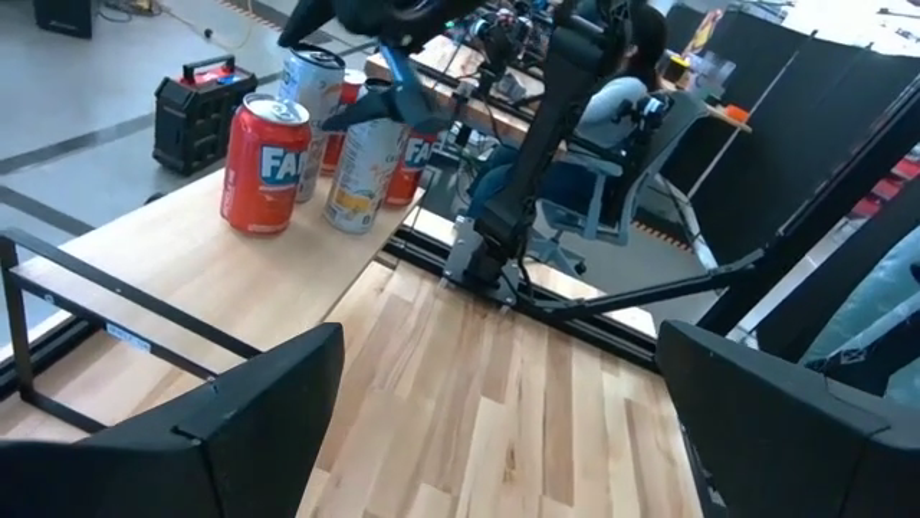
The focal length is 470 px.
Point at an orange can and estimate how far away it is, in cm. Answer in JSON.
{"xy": [417, 156], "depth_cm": 54.4}
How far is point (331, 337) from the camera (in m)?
0.10
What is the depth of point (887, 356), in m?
0.73
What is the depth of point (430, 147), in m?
0.55
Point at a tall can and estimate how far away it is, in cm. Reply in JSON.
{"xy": [375, 138], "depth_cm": 44.3}
